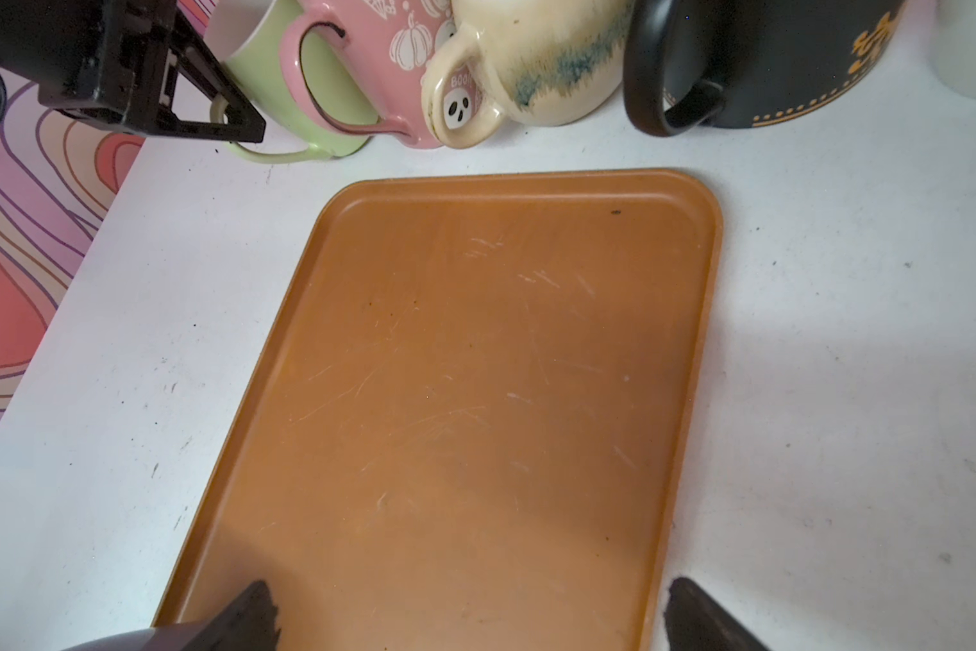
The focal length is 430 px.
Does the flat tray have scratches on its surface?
Yes, there are light scratches on the tray.
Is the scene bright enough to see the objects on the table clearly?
Yes, the lighting is bright enough to see the objects clearly.
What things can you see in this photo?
I can see an empty brown tray, several mugs, a white surface, a colorful swirly pattern, a black mechanical part and dark gripper tips.
Operator question: how far should I jog the arm left/right and up/down to center on the pale green ceramic mug @ (264, 59) (millimetres)? Number only. Count right and up as positive.
[-114, 121]
How much farther forward along the gripper's axis is the pale green ceramic mug @ (264, 59) than the fingertips (millimetres)? Number only.
244
